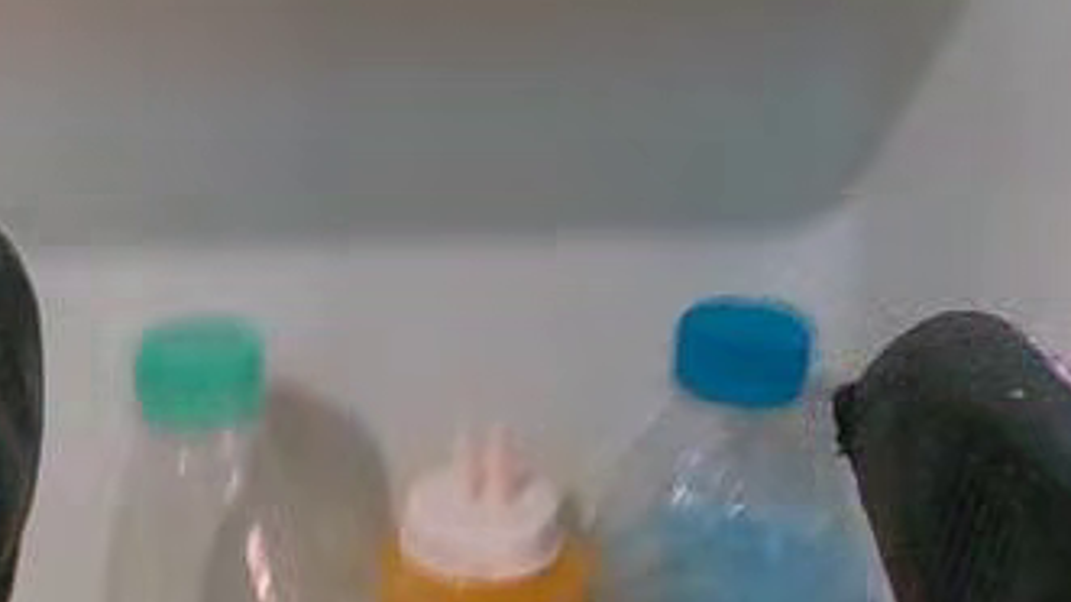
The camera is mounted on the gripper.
Measured horizontally, which is nearer the right border of the photo: the blue cap at (742, 351) or the teal cap at (195, 364)?

the blue cap

One statement says the blue cap at (742, 351) is right of the image centre; another says it is left. Which should be rejected, the first or the second?

the second

